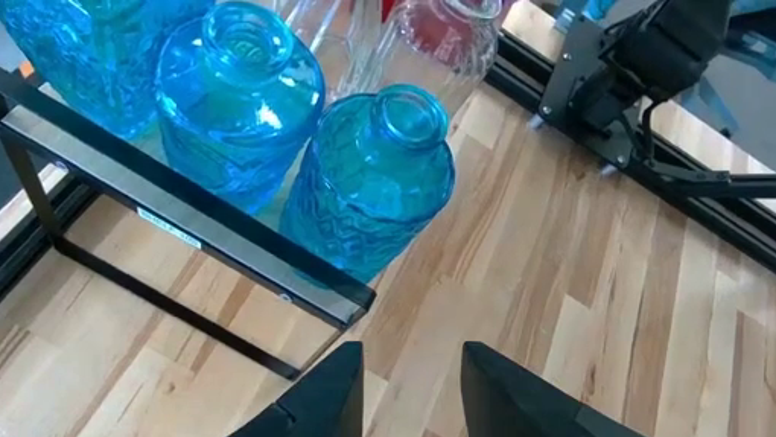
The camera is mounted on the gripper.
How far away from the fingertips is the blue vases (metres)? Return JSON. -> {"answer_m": 0.098}
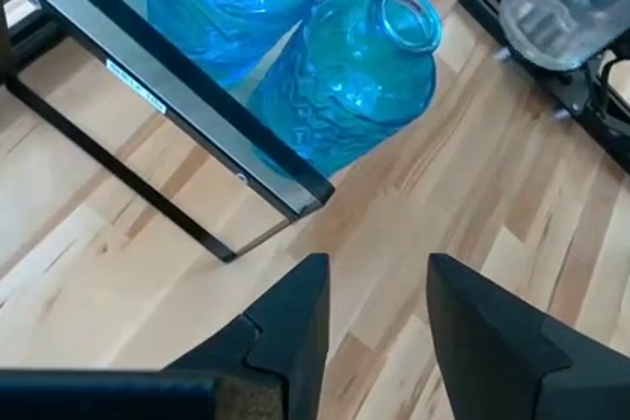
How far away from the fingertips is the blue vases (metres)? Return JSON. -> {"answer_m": 0.099}
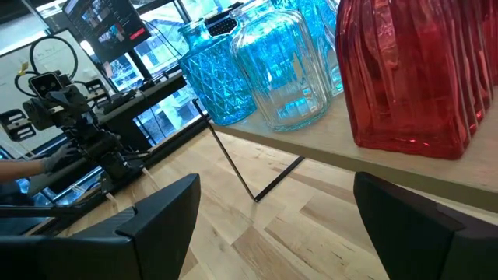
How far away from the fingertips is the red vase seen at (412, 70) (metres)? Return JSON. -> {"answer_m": 0.074}
